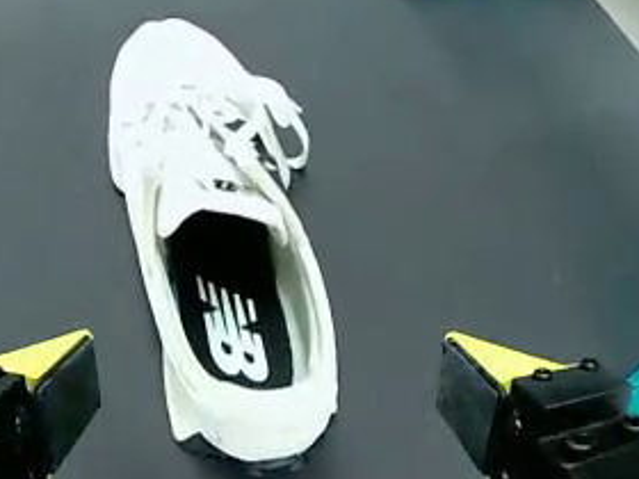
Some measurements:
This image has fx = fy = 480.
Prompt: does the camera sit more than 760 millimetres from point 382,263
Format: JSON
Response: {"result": false}

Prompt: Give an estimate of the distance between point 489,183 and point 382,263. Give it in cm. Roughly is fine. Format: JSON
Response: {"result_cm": 11}

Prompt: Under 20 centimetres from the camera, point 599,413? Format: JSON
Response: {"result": true}

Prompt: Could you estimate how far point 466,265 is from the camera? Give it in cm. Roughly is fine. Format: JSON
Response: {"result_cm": 32}

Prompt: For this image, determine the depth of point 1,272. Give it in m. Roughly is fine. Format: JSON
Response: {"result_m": 0.26}

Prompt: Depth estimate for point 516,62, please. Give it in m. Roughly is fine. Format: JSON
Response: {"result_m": 0.42}

